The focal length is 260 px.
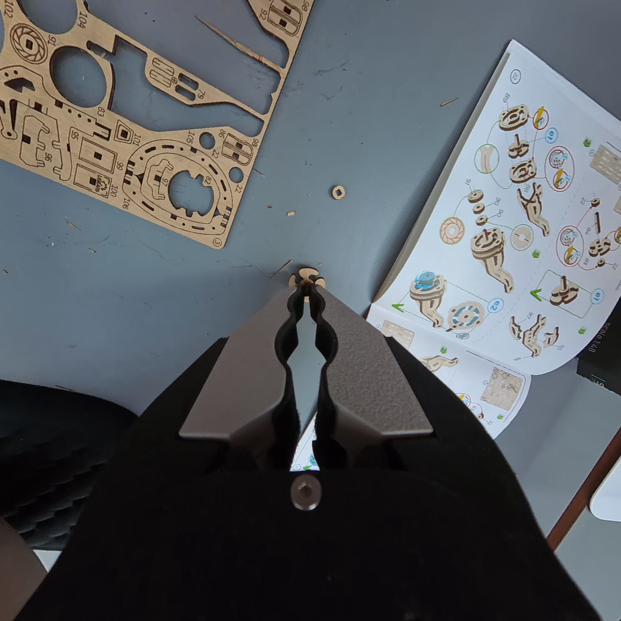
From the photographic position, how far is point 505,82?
0.444 ft

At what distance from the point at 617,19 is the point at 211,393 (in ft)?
0.864

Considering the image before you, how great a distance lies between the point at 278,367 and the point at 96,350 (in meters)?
0.150

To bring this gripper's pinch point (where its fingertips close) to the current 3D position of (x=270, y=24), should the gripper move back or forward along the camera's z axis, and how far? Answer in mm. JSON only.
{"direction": "back", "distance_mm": 32}

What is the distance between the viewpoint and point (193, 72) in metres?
0.127

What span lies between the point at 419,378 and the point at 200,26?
0.181 meters

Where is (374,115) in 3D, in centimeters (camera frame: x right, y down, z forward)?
(3.4, -10.4, 14.0)

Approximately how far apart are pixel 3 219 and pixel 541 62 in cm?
29.7

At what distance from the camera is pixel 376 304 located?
0.170m

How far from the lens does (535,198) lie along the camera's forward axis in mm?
150

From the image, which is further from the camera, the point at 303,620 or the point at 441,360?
the point at 441,360

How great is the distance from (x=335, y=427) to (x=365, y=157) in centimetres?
14.0

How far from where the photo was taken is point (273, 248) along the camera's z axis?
15.6 cm

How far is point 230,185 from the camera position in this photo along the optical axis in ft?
0.462

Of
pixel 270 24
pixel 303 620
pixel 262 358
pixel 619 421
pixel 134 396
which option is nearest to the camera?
pixel 303 620

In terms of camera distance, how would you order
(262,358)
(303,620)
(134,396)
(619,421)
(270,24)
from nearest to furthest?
(303,620) → (262,358) → (270,24) → (134,396) → (619,421)

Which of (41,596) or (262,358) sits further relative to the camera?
(262,358)

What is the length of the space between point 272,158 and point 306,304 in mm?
84

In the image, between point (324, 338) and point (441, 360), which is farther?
point (441, 360)

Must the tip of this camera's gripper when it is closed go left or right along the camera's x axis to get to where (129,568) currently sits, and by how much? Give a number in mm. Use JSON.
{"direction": "left", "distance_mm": 27}

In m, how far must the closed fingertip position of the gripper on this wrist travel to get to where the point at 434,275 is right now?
0.075

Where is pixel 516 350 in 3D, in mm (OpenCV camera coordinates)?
(141, 28, 179)

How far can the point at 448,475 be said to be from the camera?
56 mm

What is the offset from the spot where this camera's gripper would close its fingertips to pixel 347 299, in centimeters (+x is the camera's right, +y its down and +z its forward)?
(2.6, 0.6, 1.7)

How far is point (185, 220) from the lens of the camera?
0.471 feet

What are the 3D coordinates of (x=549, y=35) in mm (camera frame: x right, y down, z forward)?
(123, -142, 135)

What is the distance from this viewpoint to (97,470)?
17.1 centimetres
